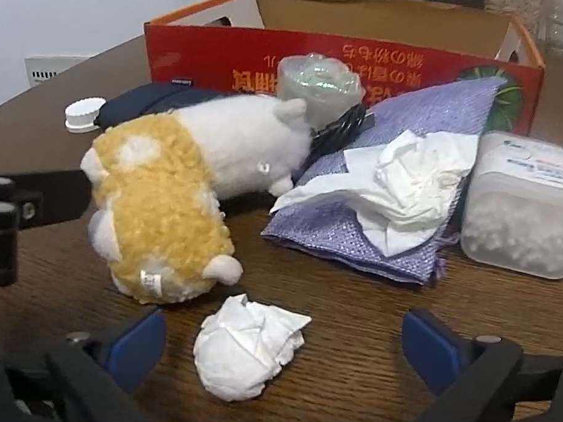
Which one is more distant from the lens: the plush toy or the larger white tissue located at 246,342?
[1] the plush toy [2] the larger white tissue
[1] the plush toy
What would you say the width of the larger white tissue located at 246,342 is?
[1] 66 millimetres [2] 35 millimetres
[2] 35 millimetres
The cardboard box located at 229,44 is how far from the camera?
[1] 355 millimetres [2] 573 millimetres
[1] 355 millimetres
